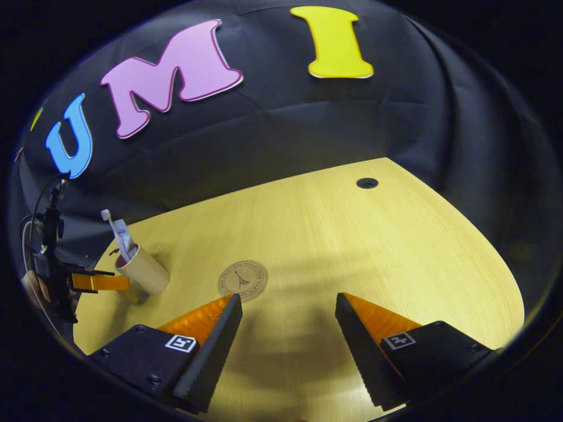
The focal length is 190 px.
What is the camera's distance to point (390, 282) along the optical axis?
204 millimetres

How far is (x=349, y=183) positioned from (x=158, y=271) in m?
0.49

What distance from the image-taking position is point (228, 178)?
21.21 inches

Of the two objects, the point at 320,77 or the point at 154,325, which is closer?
the point at 154,325

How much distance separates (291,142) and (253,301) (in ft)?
1.40

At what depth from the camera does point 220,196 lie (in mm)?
588

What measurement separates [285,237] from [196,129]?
1.205ft

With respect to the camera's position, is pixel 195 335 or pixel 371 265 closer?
pixel 195 335

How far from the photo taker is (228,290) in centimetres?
26.8

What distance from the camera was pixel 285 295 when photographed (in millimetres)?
236

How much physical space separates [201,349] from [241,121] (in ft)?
1.57

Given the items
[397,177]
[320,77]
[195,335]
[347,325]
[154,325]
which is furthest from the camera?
[397,177]

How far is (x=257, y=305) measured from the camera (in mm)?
233

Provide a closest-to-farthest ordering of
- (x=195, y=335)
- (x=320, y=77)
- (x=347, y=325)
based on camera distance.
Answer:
(x=195, y=335) → (x=347, y=325) → (x=320, y=77)

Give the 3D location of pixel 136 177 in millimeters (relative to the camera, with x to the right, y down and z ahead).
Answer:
(-460, -126, 465)

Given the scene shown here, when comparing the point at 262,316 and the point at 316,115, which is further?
the point at 316,115

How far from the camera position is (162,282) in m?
0.30

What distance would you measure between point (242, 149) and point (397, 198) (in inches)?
15.70

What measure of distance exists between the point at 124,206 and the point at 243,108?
60.0 centimetres

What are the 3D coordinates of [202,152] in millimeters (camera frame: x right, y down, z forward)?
(-211, -180, 455)

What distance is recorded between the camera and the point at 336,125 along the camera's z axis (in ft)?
1.43

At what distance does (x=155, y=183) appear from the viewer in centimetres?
50.2

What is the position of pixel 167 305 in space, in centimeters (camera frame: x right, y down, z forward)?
(-20.8, 19.0, 25.6)
